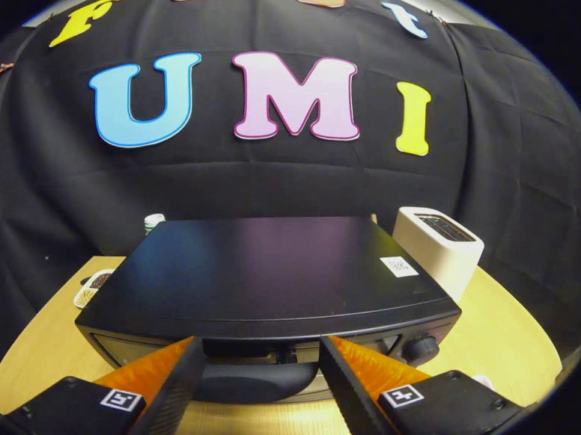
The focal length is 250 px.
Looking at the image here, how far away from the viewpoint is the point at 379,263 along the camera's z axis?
228mm

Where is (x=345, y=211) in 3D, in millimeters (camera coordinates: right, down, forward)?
(181, -23, 792)

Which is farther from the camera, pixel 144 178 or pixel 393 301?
pixel 144 178

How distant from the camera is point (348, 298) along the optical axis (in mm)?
176

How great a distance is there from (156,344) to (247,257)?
0.128 metres

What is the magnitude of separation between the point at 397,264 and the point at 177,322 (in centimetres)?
20.8

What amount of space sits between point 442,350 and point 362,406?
0.372 meters

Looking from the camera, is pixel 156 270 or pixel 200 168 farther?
pixel 200 168

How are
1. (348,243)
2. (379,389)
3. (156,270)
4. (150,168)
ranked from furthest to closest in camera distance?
(150,168)
(348,243)
(156,270)
(379,389)

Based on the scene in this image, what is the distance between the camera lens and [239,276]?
7.92 inches

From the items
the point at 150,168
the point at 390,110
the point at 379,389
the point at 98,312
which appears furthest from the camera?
the point at 390,110

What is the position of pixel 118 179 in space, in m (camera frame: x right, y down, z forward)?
(-0.477, -0.137, 0.563)

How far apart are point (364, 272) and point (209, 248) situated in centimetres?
16.0

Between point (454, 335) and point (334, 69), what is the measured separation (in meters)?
0.841

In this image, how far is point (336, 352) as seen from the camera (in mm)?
113

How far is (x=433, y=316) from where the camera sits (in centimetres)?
15.3

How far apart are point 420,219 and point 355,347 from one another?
0.457 m

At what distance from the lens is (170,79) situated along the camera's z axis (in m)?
0.513

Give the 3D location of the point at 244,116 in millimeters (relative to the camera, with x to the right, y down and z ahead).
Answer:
(-117, -323, 614)

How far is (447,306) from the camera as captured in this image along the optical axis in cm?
16.3

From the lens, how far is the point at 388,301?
0.567 feet

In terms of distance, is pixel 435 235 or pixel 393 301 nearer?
pixel 393 301

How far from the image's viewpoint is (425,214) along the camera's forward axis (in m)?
0.510
